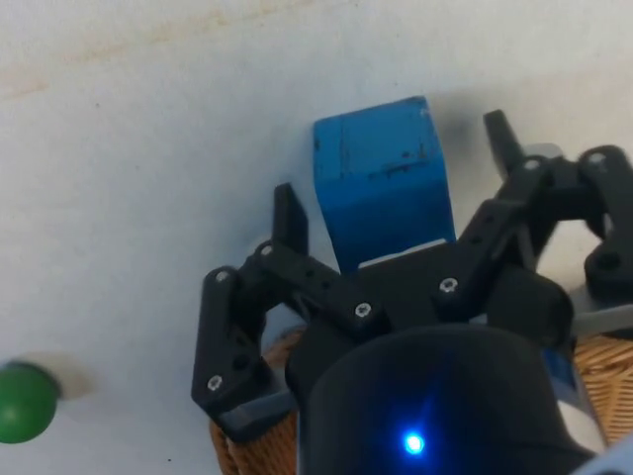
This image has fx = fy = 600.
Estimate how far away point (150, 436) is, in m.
0.404
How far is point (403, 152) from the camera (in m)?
0.220
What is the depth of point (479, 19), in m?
0.233
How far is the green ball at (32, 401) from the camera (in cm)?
34.7
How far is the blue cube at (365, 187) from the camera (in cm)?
21.4
